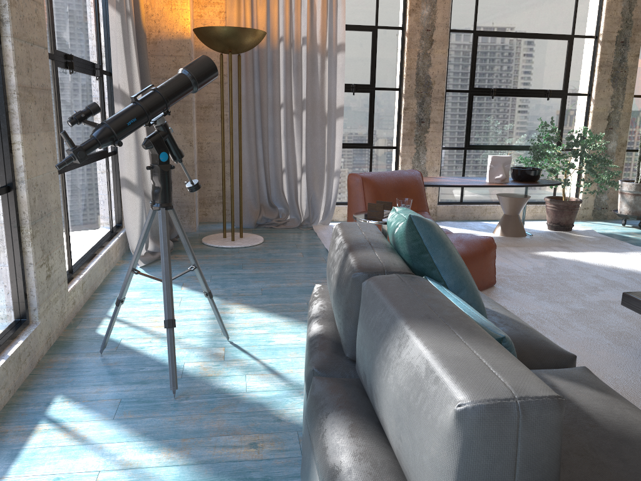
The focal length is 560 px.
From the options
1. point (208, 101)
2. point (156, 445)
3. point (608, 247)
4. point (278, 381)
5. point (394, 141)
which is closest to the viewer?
point (156, 445)

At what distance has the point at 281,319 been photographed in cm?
320

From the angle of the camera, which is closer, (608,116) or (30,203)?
(30,203)

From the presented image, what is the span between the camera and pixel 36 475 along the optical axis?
1.80m

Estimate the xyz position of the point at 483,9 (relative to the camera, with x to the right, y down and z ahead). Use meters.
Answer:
(1.75, -2.48, 5.97)

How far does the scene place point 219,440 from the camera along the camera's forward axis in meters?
2.01

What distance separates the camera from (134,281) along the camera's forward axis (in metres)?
3.85

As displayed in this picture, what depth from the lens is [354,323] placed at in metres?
1.80

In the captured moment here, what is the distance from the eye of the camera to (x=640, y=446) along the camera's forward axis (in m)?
1.35

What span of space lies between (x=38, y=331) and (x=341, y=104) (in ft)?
12.9

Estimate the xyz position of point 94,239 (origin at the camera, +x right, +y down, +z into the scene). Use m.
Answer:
(-1.60, -0.01, 3.93)

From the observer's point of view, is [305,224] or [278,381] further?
[305,224]

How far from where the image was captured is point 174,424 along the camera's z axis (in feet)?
6.91

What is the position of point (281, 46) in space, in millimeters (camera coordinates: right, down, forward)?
(-392, -1949, 5566)

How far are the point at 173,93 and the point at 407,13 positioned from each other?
415 centimetres

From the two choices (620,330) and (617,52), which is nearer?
(620,330)

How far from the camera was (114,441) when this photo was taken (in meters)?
1.99

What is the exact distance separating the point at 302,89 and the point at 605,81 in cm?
346

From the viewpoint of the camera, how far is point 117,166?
4630 mm

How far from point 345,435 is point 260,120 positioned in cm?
467

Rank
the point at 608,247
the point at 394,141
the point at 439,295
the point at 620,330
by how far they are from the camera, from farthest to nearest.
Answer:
the point at 394,141 > the point at 608,247 > the point at 620,330 > the point at 439,295

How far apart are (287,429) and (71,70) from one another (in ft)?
8.57

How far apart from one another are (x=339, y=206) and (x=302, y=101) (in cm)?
121
